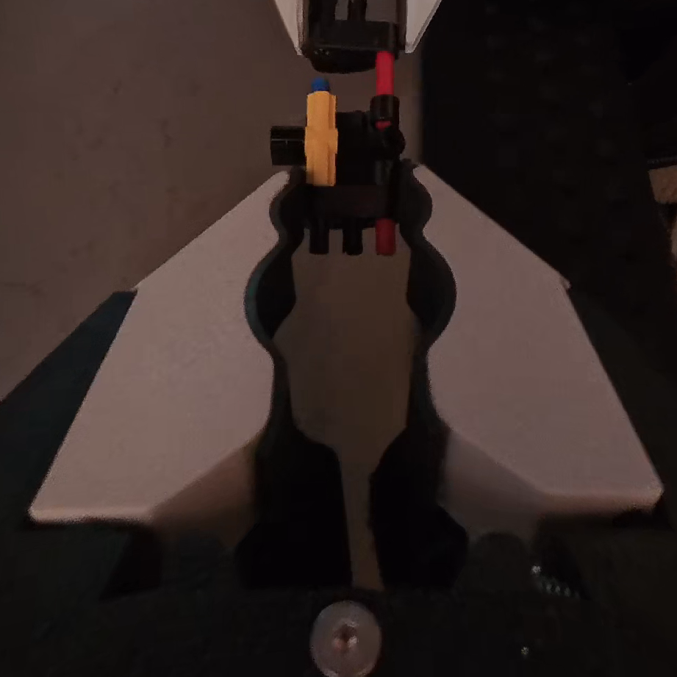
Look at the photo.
**Between the red axle at 385,232 and the grey table at 52,56, which is further from where the shot was taken?
(A) the grey table
(B) the red axle**
(A) the grey table

**Between the point at 225,414 and the small black sub-assembly at 354,145, which is further from where the shot was taken?
(A) the small black sub-assembly at 354,145
(B) the point at 225,414**
(A) the small black sub-assembly at 354,145

**Between the point at 478,232 and the point at 557,200, which is further from where the shot was taken?
(A) the point at 557,200
(B) the point at 478,232**
(A) the point at 557,200

**Between the point at 584,510 and the point at 334,475, which is further from where the shot was taken?
(A) the point at 334,475
(B) the point at 584,510**
(A) the point at 334,475

**Between the point at 600,419 and the point at 592,676, which is further from where the shot was taken?
(A) the point at 592,676
(B) the point at 600,419**
(B) the point at 600,419

